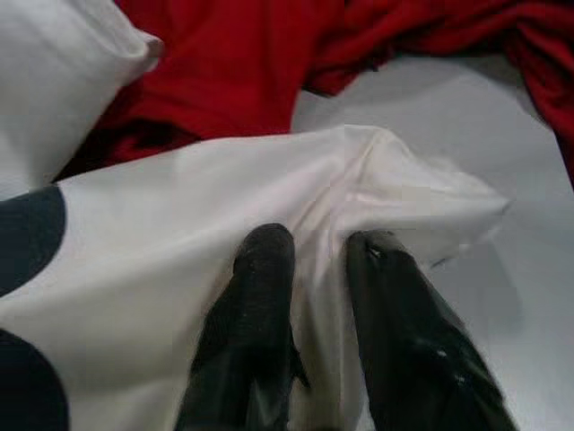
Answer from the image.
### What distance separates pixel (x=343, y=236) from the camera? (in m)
Roughly 0.109 metres from the viewpoint.

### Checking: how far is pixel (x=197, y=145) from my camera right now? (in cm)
The camera is 12.1 centimetres from pixel (x=197, y=145).

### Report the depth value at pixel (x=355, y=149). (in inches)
5.0 inches.

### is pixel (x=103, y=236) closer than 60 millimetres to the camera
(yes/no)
no

